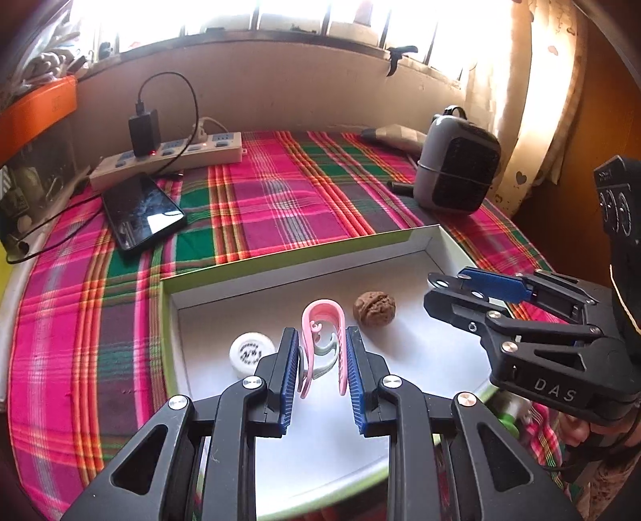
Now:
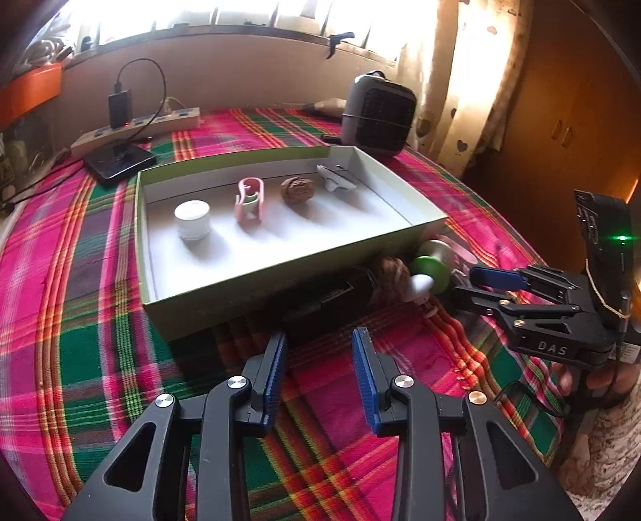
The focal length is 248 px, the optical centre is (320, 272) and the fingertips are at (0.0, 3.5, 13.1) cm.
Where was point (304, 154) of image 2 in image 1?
[382, 243]
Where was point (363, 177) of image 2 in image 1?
[445, 267]
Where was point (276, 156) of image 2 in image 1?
[347, 249]
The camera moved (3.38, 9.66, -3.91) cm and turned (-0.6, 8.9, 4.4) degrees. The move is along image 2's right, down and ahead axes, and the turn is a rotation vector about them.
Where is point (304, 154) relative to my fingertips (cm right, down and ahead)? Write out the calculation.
In image 1: (382, 243)
Lens distortion: too large to triangulate
Depth ≈ 24.4 cm
Right of the camera ≈ -1.8 cm
Down from the camera ≈ -12.6 cm
From the fingertips = (right, down, depth) - fingertips = (-1.8, -12.6, 24.4) - (0.0, 3.5, 13.1) = (-1.8, -16.1, 11.3) cm
If I closed now, would that point be between the fingertips? no
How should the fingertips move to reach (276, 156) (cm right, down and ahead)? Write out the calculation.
In image 1: (347, 249)
Lens distortion: too large to triangulate
Depth ≈ 22.8 cm
Right of the camera ≈ -4.5 cm
Down from the camera ≈ -11.7 cm
From the fingertips = (right, down, depth) - fingertips = (-4.5, -11.7, 22.8) - (0.0, 3.5, 13.1) = (-4.5, -15.2, 9.7) cm
If I closed now, would that point be between the fingertips? no
